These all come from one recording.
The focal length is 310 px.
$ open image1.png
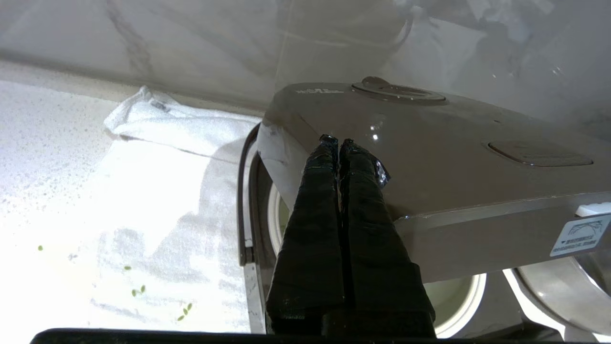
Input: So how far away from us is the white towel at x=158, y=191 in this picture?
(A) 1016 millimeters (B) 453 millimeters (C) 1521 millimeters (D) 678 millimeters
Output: (B)
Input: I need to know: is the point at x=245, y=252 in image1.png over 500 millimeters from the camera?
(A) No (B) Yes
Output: (A)
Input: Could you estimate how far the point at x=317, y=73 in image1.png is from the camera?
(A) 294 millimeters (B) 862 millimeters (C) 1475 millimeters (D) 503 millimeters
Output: (D)
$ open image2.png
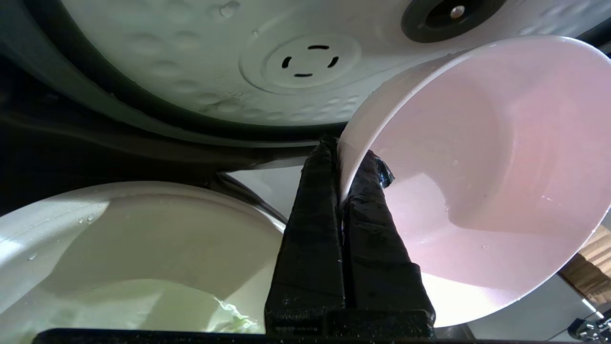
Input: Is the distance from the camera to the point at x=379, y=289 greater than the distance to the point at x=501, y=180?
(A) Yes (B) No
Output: (B)
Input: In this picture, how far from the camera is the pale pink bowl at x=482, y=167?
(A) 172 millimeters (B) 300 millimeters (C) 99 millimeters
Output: (A)
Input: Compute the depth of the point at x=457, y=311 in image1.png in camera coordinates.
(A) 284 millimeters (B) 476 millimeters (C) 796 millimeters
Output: (A)
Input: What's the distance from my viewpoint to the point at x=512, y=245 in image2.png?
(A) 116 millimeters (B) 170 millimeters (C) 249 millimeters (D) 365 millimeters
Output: (B)
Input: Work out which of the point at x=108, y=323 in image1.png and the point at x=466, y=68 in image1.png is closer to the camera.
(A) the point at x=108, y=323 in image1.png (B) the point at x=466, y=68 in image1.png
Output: (A)
